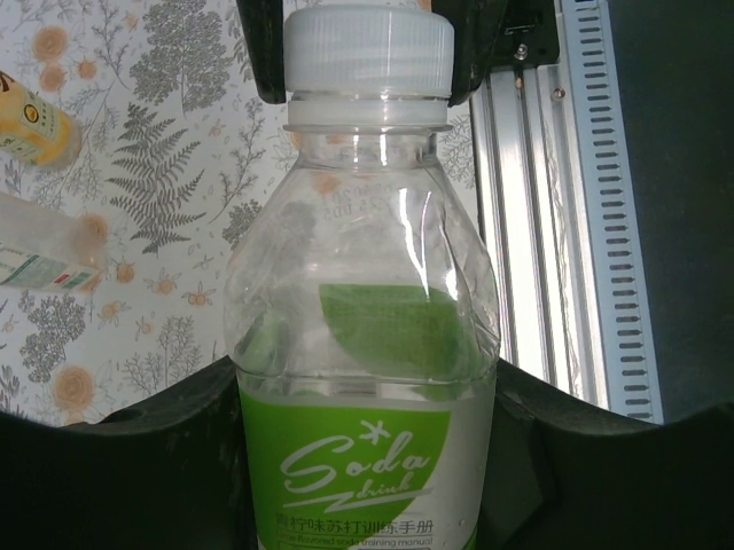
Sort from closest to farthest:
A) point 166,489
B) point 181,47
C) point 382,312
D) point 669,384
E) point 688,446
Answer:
1. point 688,446
2. point 166,489
3. point 382,312
4. point 669,384
5. point 181,47

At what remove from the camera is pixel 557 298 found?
1.247 feet

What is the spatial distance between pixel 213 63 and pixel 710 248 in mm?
484

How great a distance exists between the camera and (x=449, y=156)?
406 millimetres

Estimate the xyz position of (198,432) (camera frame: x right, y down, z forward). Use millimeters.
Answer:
(-26, 25, 71)

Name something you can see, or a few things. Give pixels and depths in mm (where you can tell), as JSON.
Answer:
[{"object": "whitish bottle cap", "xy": [367, 52], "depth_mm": 74}, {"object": "clear bottle", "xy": [367, 345]}]

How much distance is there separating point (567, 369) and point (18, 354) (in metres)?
0.50

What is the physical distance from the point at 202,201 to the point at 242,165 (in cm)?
5.1

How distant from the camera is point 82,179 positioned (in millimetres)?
443

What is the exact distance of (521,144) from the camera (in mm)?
402

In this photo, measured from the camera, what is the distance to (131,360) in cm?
41.1

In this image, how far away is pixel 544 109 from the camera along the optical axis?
0.40m

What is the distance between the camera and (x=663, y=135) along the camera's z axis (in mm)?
389

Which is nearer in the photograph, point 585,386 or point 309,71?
point 309,71

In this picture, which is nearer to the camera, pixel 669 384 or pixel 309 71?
pixel 309 71

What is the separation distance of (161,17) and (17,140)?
0.19 m

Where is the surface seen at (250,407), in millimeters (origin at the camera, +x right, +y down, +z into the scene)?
(-22, 25, 86)

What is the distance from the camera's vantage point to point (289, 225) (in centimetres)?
8.8
